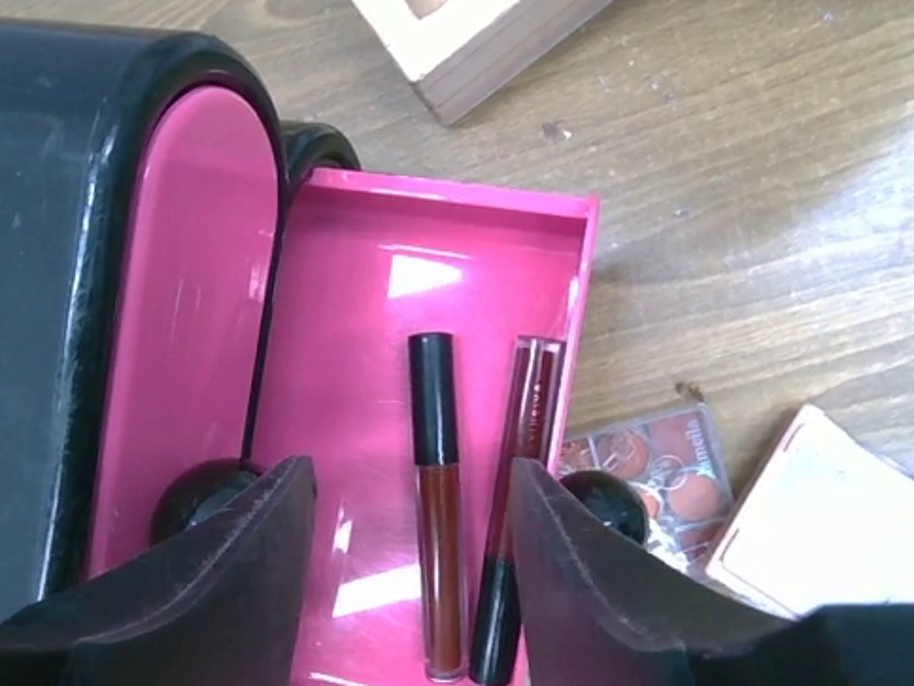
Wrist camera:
Which way should I jog the tool to line it up with the brown eyeshadow palette near (667, 452), left or right?
Answer: right
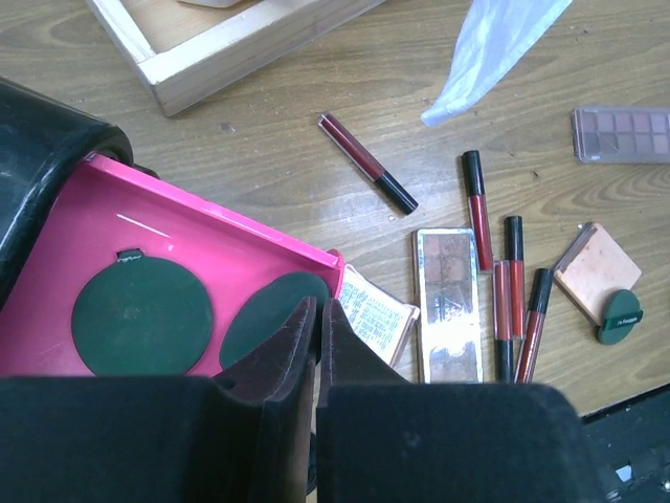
Which way should I jog the tool to line it up with the brown eyeshadow palette near (629, 135), left or right?
Answer: right
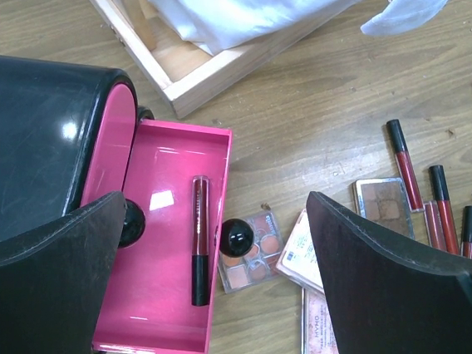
Which way should I jog the tool to line it up with the peach compact near (253, 268), left or right?
Answer: right
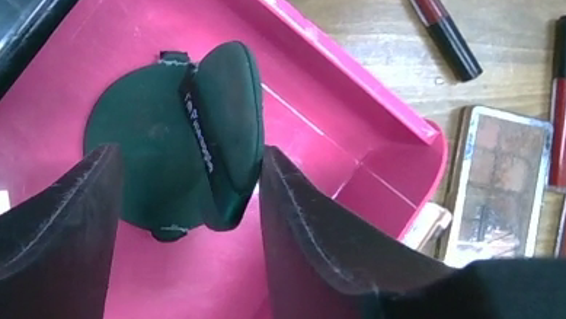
Which way should I jog the tool to line it up with the eyeshadow palette near (502, 156), left or right?
Answer: right
